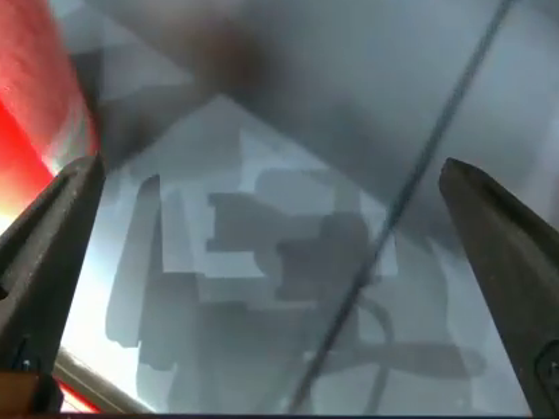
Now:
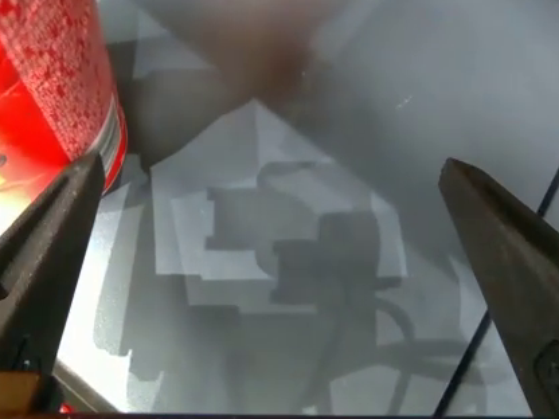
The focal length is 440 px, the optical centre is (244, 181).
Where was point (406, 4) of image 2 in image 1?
out of view
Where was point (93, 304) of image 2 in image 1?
hidden
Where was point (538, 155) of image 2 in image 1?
[437, 94]
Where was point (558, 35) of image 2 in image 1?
out of view
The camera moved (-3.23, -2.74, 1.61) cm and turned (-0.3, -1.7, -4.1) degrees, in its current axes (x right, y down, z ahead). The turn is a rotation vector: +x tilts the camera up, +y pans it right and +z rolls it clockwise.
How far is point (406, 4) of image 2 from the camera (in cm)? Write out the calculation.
In image 1: out of view, so can't triangulate
Depth by eye: about 23.6 cm
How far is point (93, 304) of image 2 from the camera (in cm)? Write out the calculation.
In image 1: hidden, so can't triangulate
Depth by eye: about 16.1 cm
